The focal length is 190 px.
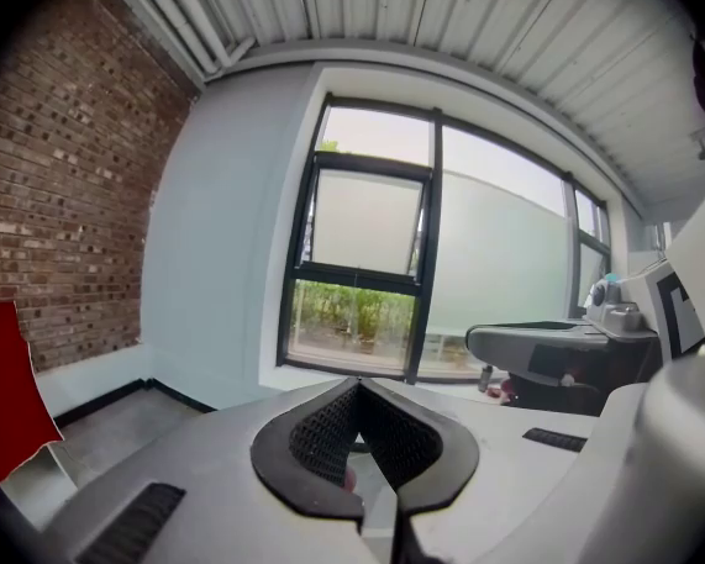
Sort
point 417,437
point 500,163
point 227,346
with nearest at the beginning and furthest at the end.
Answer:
point 417,437, point 227,346, point 500,163

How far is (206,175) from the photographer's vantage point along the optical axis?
36.88 inches

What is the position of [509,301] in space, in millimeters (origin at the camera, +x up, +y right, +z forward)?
(-145, 1204, 1179)

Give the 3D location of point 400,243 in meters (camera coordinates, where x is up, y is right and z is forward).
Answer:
(0.271, 0.338, 1.275)

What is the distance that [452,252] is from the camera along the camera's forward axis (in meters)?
1.183

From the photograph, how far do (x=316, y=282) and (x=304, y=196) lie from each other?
58.3 centimetres

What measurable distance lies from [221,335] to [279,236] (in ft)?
2.178

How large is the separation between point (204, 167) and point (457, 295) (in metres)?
1.928

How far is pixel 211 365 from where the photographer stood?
3.029 ft

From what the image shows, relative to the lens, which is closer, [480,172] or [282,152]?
[282,152]

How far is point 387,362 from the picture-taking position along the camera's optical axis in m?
1.263

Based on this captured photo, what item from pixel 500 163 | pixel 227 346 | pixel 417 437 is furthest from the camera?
pixel 500 163

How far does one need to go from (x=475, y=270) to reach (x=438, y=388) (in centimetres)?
86.4

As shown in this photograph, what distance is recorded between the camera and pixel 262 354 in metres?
0.957

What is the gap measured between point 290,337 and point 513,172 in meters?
2.262

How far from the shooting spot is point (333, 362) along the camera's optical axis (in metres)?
1.242

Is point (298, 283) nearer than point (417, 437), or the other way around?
point (417, 437)

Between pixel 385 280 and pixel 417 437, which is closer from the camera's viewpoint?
pixel 417 437

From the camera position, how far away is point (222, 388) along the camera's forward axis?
3.013 ft

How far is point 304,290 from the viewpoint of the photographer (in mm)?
1285

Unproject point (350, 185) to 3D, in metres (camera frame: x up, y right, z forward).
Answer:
(0.710, -0.019, 1.290)

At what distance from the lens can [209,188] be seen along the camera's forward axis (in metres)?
0.935

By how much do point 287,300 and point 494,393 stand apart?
1.558 m
